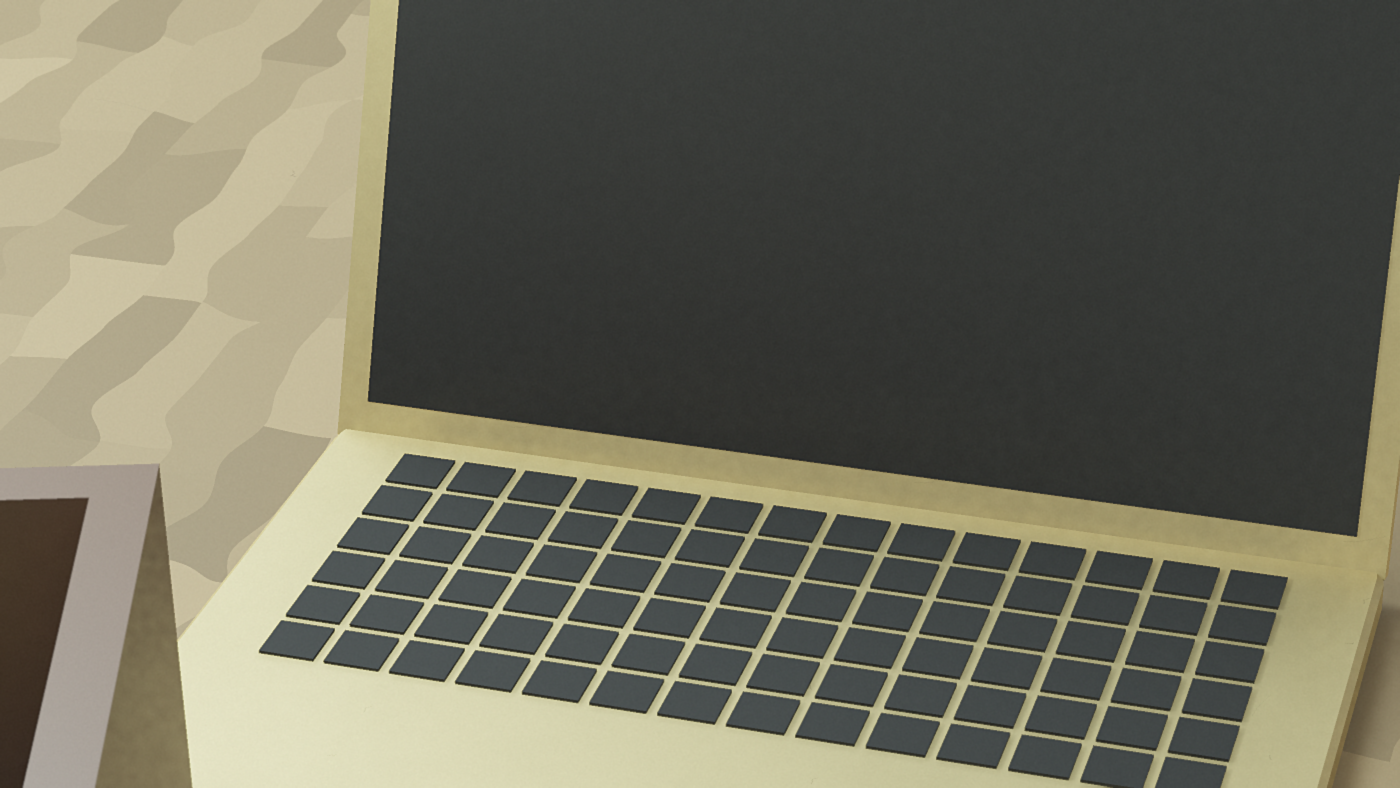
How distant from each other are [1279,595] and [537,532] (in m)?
0.210

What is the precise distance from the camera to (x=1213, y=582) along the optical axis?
1052 mm

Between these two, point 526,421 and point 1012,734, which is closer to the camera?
point 1012,734

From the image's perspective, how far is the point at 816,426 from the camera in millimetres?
1097

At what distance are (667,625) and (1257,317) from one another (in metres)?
0.186

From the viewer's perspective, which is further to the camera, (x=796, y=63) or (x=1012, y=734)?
(x=796, y=63)

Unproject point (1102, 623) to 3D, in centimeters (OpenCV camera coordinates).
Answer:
(11.0, 6.3, 103.7)

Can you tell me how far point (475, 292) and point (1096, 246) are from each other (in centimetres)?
18.7

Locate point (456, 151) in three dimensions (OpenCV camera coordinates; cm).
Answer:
(-7.2, -7.2, 111.8)

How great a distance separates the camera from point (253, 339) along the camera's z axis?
1215 mm

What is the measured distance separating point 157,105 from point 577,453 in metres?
0.325

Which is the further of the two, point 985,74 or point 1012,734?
point 985,74

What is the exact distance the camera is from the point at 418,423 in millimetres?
1132

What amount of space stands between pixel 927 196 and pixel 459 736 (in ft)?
0.696

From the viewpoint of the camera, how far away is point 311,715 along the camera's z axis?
1.005 metres

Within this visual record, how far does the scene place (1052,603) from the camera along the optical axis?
1044 mm

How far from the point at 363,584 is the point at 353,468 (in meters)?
0.067

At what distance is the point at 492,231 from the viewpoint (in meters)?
1.118

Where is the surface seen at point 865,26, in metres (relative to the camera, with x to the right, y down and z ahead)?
(0.047, -0.105, 1.079)

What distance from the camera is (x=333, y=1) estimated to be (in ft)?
4.770

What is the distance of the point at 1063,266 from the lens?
42.16 inches
